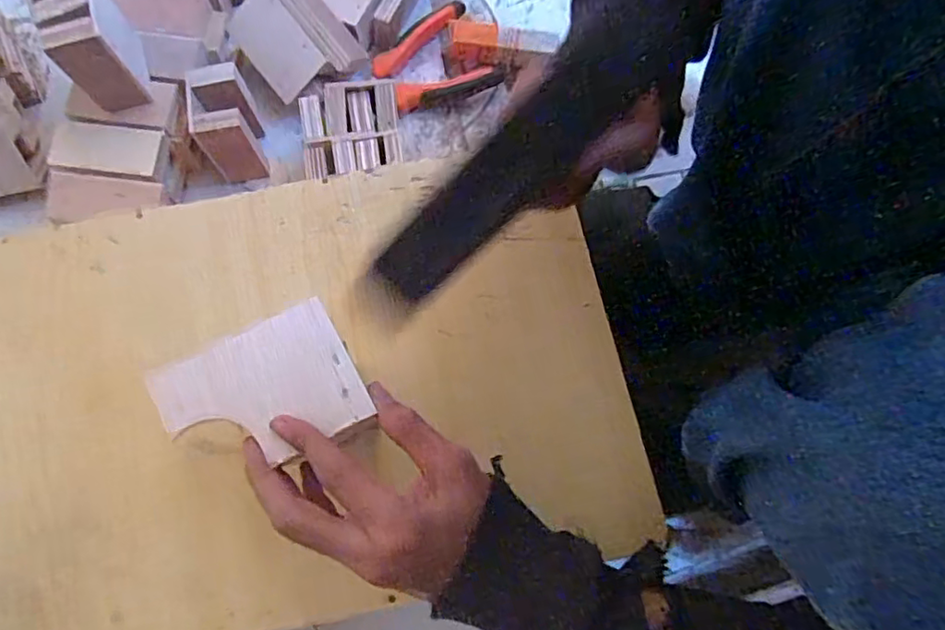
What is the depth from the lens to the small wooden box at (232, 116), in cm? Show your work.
Edges: (205, 66), (248, 184)
Real span parallel to the image plane ≈ 11.5 cm
Span in the image = √((248 − 205)² + (184 − 66)²) = 126 px
Focal length ≈ 600 px
Depth = focal length × real span / span in the image = 600 × 11.5 / 126 = 54.8 cm
